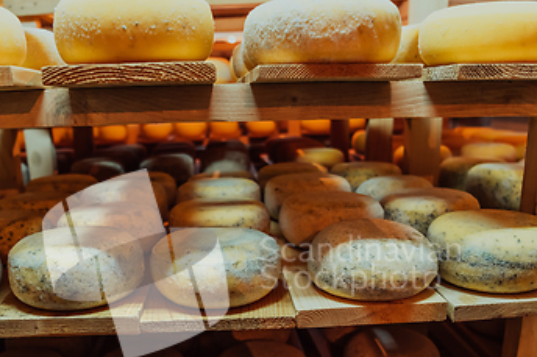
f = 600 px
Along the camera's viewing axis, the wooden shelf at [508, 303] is 1.068 metres out.
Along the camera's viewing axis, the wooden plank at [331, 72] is 0.960 metres out.
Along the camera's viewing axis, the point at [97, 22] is 0.932 metres out.
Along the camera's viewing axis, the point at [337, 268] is 1.078 metres out.
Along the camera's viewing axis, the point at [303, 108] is 1.089 metres out.
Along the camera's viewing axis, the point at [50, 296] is 1.052 metres out.
